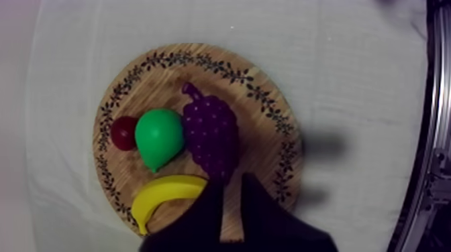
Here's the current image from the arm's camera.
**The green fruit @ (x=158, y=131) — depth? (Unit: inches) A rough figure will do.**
12 inches

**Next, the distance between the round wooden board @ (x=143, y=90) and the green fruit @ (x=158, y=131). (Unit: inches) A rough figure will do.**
4 inches

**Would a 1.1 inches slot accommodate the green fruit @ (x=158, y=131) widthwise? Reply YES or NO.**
NO

